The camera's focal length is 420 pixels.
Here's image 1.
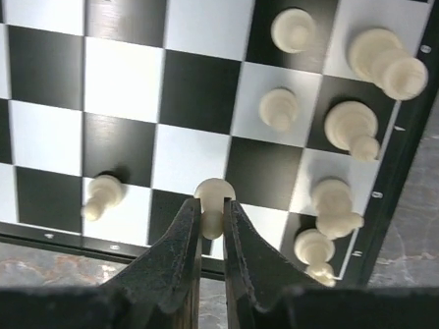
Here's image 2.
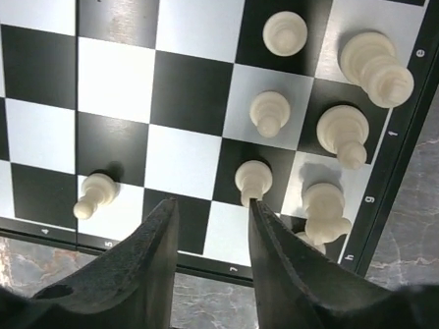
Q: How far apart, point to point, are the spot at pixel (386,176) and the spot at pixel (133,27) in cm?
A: The distance is about 11.9 cm.
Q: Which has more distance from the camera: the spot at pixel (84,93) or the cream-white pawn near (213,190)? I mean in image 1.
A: I think the spot at pixel (84,93).
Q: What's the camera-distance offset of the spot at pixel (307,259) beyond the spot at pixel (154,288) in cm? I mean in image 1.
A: Close to 11.6 cm.
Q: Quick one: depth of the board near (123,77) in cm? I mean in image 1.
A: I'd estimate 17.2 cm.
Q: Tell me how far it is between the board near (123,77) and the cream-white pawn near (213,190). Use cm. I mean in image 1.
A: Best guess: 6.2 cm.
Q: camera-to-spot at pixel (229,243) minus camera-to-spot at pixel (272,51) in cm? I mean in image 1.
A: Close to -6.0 cm.
